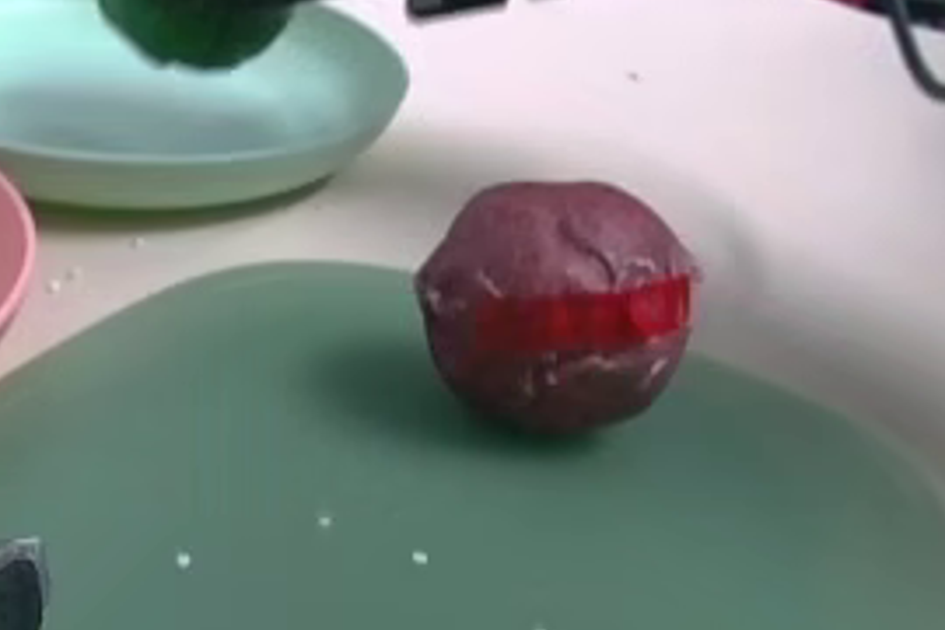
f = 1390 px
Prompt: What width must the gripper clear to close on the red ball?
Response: 5.9 cm

